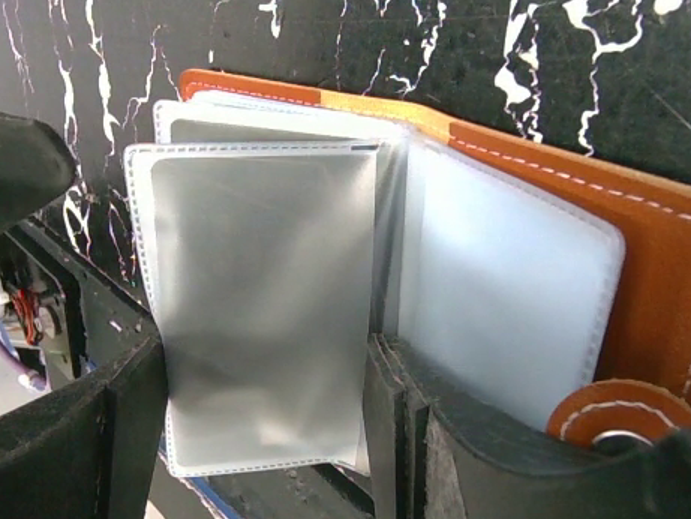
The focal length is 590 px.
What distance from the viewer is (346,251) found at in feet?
0.45

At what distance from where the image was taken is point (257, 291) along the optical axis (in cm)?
13.5

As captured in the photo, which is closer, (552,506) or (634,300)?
(552,506)

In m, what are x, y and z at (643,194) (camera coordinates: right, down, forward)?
(0.050, -0.011, 0.102)

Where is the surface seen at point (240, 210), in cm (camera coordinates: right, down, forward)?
(-2.3, -1.1, 12.8)

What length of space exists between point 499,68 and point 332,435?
3.76 inches

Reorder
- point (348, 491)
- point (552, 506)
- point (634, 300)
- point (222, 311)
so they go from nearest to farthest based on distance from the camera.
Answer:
point (552, 506) < point (634, 300) < point (222, 311) < point (348, 491)

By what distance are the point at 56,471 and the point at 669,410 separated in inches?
3.33

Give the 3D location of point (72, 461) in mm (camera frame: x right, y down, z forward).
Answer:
(-36, 27, 74)

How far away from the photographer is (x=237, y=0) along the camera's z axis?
6.32 inches

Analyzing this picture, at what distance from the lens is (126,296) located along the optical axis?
0.863 ft

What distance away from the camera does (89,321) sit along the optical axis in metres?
0.30

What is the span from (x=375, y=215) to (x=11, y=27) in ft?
0.76

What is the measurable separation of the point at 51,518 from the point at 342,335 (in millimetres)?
85

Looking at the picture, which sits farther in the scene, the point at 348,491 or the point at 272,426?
the point at 348,491

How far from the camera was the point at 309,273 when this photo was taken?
0.14 metres

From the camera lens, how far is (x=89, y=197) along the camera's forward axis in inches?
10.14

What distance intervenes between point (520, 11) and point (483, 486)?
3.44 inches

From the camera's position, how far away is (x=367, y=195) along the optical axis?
0.432 ft

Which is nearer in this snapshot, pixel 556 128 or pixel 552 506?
pixel 552 506

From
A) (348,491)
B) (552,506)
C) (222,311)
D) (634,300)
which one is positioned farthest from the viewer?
(348,491)

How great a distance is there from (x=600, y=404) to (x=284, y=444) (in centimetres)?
8.2

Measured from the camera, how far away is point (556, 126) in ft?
0.37
